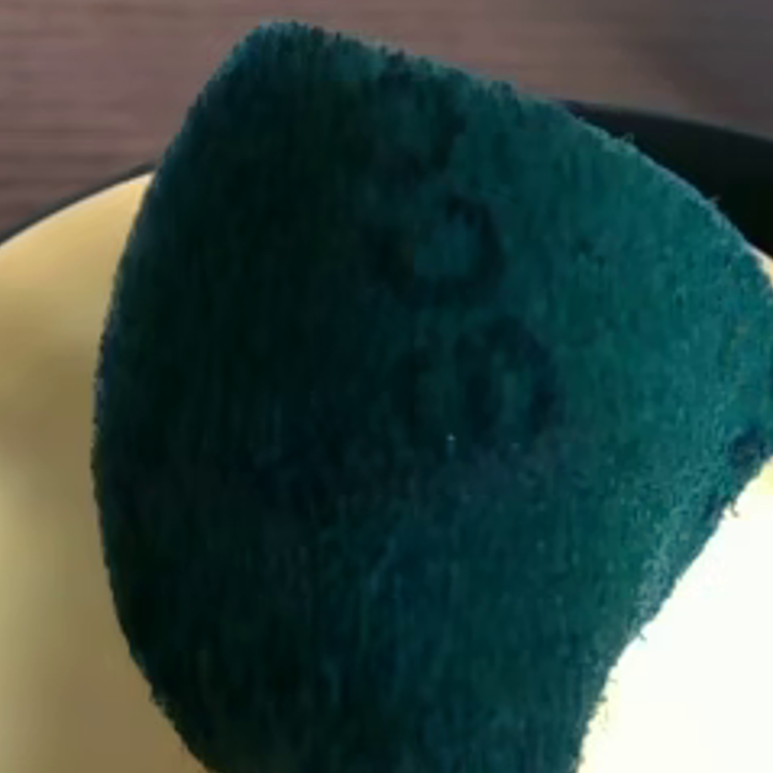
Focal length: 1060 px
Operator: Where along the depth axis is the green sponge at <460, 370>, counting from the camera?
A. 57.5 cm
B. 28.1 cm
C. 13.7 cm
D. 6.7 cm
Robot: D
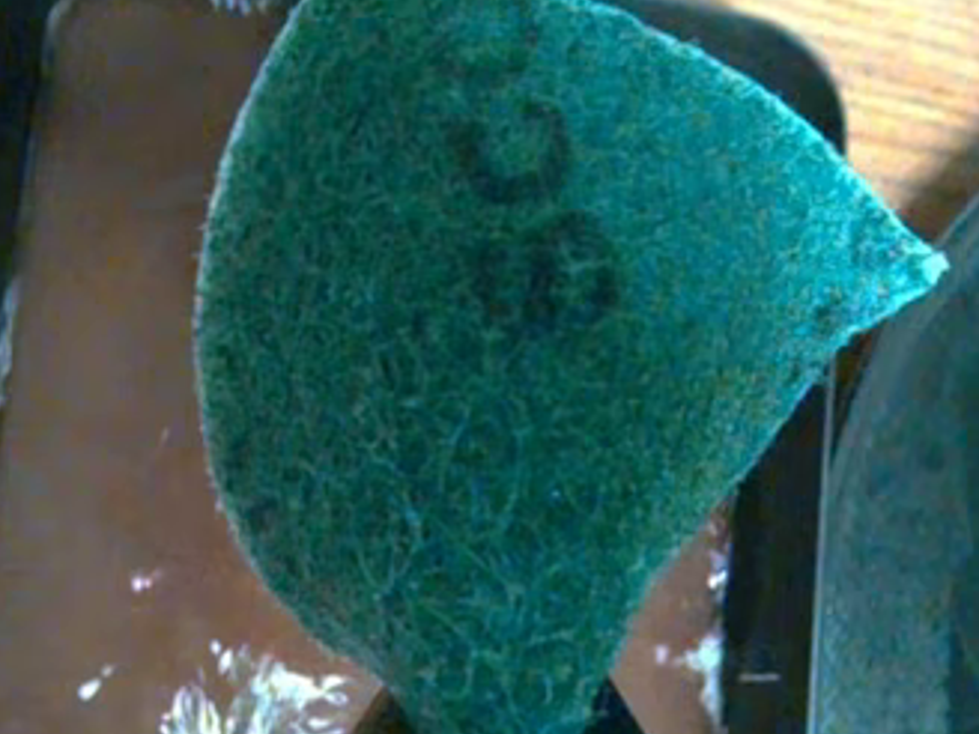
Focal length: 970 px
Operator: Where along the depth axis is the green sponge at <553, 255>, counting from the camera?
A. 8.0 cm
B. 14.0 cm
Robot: A
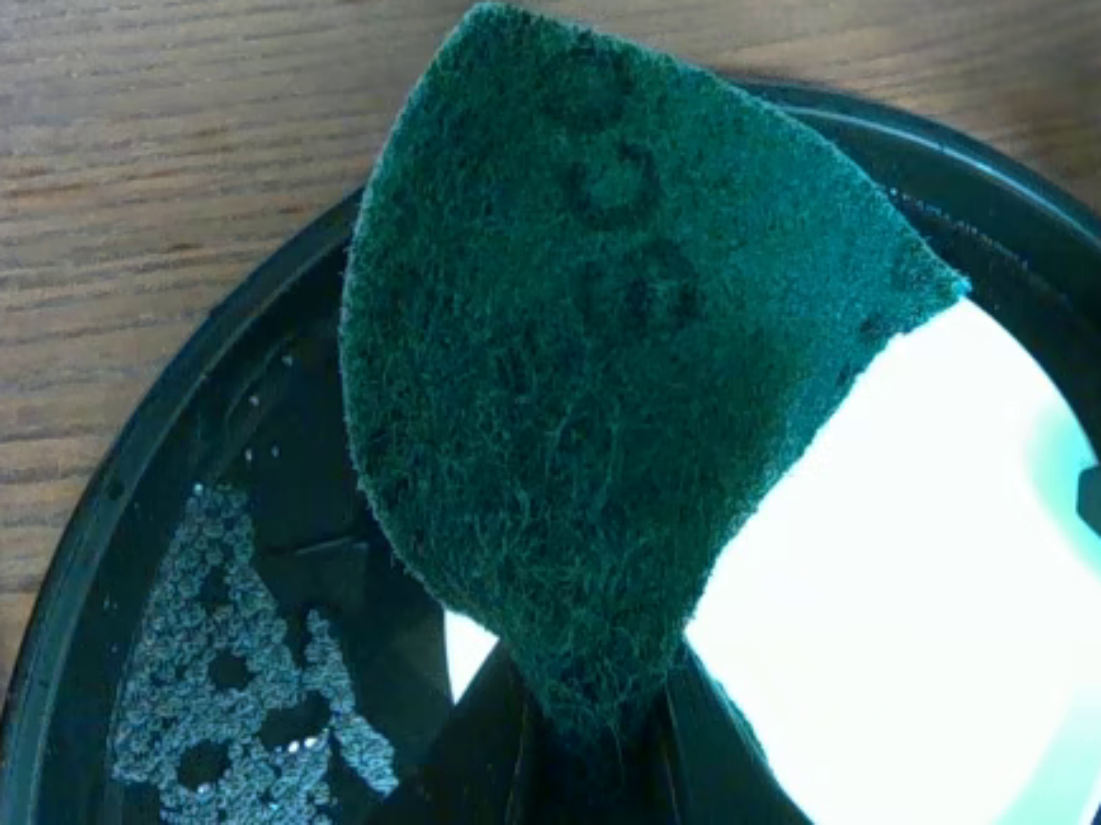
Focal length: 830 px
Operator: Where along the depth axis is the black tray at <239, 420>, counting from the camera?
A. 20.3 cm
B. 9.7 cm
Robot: A
